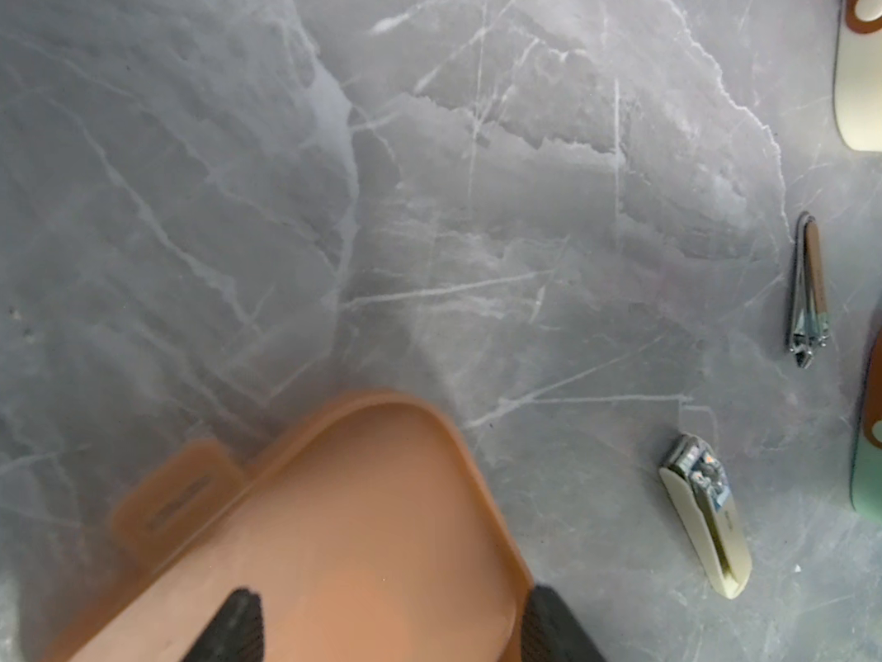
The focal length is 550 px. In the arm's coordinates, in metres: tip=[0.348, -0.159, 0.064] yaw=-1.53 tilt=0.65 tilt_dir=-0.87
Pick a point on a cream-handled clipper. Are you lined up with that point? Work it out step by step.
Cream-handled clipper: pixel (706, 527)
Going straight down, the gripper lands at: (304, 508)
Gap right in the image ≈ 0.160 m
Gap up in the image ≈ -0.043 m
Image right, in the arm's axes = (cos(yaw), sin(yaw)) = (cos(-1.53), sin(-1.53)) = (0.041, -0.999)
Image up, in the arm's axes = (-sin(yaw), cos(yaw)) = (0.999, 0.041)
Move = gap right × image right + gap up × image up = 0.160 × (0.041, -0.999) + (-0.043) × (0.999, 0.041) = (-0.036, -0.162) m
Target = tip + move = (0.348, -0.159) + (-0.036, -0.162) = (0.312, -0.321) m
Length of the move = √((-0.036)² + (-0.162)²) = 0.166 m
Lined up (within 0.02 m)? 0.166 ≥ 0.02, so no
